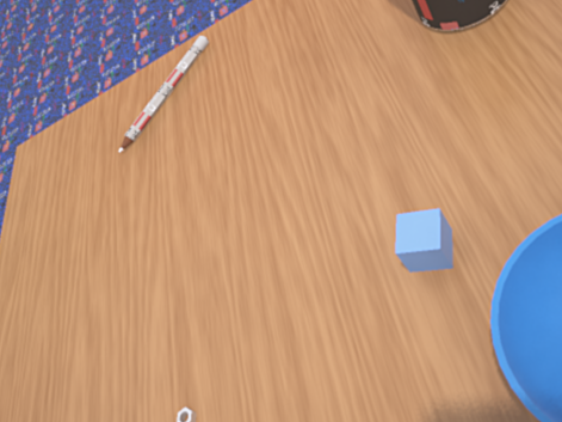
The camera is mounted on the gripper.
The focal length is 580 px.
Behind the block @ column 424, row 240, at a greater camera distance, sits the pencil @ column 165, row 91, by 22.2 centimetres.
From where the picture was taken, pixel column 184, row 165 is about 46.3 centimetres away.
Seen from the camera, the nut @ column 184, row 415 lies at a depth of 34.2 centimetres.
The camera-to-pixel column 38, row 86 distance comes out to 230.2 centimetres.
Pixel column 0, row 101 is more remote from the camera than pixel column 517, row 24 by 204.9 centimetres.
